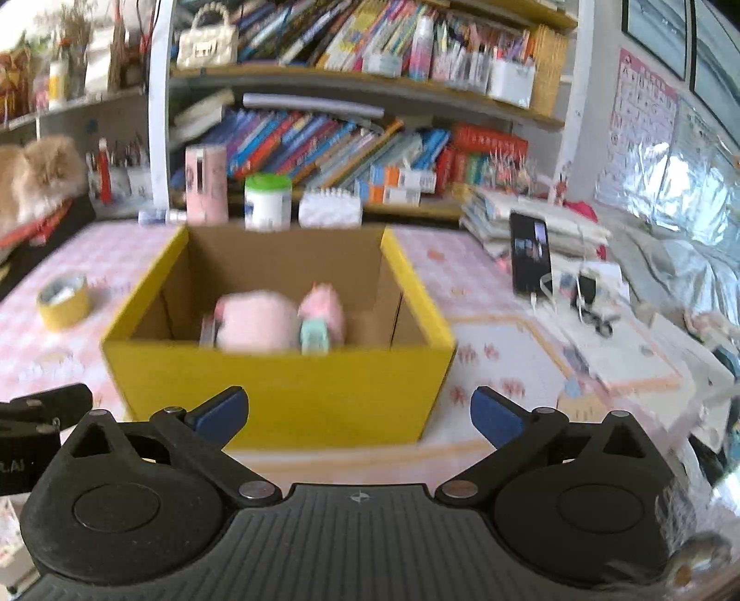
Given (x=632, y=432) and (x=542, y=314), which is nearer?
(x=632, y=432)

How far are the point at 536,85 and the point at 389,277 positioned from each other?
69.1 centimetres

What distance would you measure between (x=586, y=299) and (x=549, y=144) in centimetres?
51.3

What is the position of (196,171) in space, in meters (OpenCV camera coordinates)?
(-0.295, -0.250, 0.553)

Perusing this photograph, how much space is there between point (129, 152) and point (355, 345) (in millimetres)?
848

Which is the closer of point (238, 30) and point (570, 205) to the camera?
point (238, 30)

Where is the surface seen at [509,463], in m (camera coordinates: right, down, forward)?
(0.033, 0.034, 0.064)

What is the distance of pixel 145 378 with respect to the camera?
0.659ft

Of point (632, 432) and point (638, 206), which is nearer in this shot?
point (632, 432)

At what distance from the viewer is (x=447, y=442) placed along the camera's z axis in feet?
0.972

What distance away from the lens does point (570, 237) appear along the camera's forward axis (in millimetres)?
576

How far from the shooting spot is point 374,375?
0.741 feet

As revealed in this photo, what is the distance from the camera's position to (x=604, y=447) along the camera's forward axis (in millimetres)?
63

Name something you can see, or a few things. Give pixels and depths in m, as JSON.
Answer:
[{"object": "propped black phone", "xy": [531, 259], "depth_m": 0.541}, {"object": "pink plush toy", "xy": [256, 321], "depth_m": 0.292}, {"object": "yellow cardboard box", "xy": [277, 379], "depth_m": 0.214}, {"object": "tape roll", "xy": [62, 300], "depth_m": 0.327}]

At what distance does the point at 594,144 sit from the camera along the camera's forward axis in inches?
37.81

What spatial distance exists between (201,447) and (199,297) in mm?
377

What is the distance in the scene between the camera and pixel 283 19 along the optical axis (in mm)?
520

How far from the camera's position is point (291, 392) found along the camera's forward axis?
223 mm
